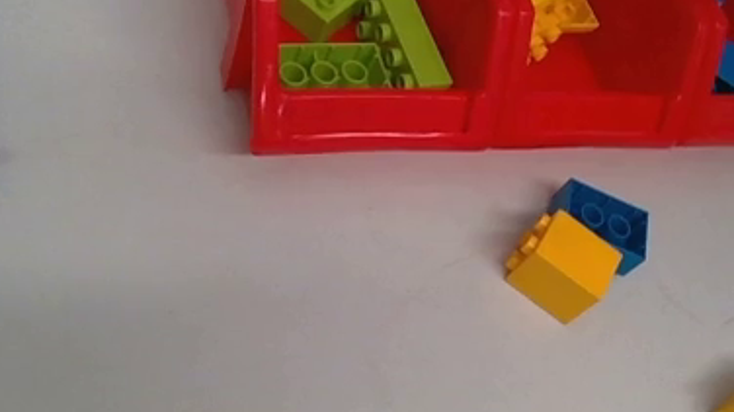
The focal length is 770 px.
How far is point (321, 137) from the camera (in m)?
0.342
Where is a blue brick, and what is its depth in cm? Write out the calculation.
Location: (611, 217)
Edges: (565, 184), (645, 253)
Apparent size = sqrt((645 - 565)^2 + (253 - 184)^2) = 106 px
True size: about 5.5 cm
Depth = focal length * true size / apparent size = 770 * 5.5 / 106 = 40.0 cm
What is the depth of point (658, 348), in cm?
39.8
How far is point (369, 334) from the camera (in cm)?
34.5
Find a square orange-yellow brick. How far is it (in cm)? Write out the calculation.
Location: (563, 266)
Edges: (524, 236), (602, 296)
Apparent size = sqrt((602 - 524)^2 + (296 - 236)^2) = 98 px
True size: about 4.6 cm
Depth = focal length * true size / apparent size = 770 * 4.6 / 98 = 36.1 cm
